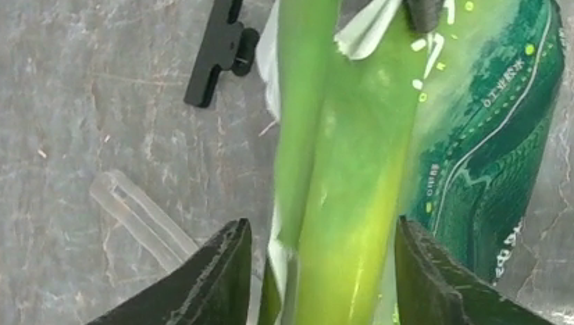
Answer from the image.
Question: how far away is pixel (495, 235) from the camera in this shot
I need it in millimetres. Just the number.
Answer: 331

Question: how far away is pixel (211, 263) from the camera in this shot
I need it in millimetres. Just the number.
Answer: 114

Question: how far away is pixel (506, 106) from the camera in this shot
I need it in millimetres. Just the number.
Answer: 269

